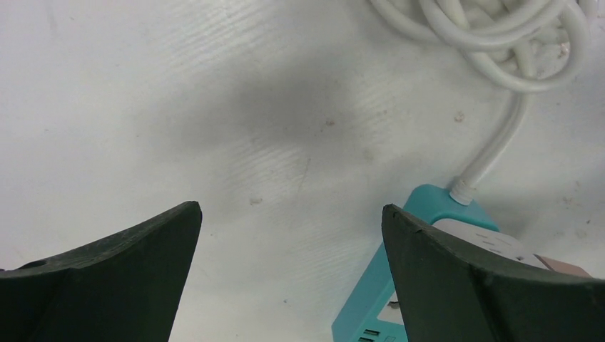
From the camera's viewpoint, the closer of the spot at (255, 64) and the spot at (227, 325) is the spot at (255, 64).
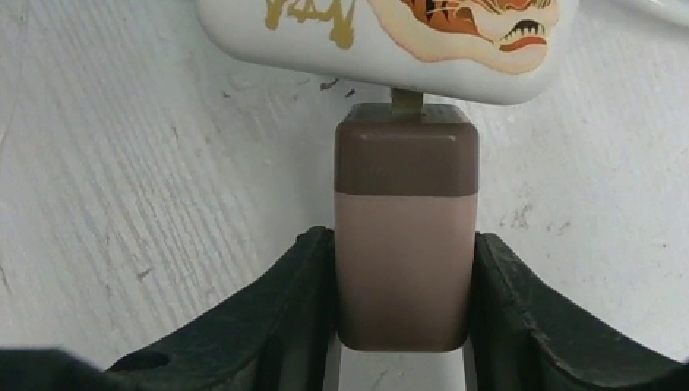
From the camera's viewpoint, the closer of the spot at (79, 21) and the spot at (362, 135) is the spot at (362, 135).
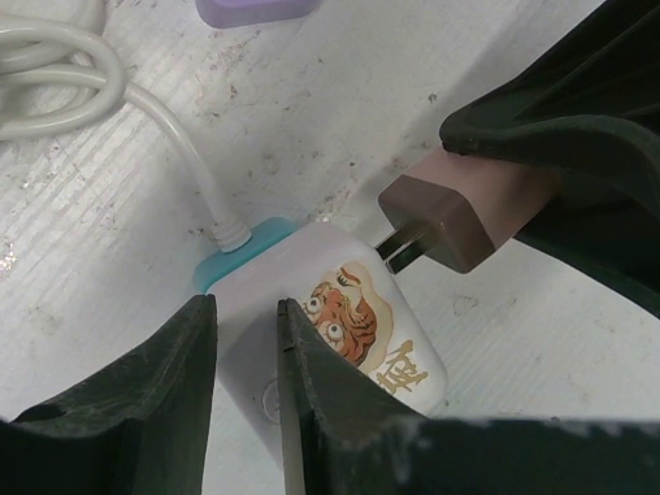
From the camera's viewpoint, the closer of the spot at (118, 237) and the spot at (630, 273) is the spot at (630, 273).
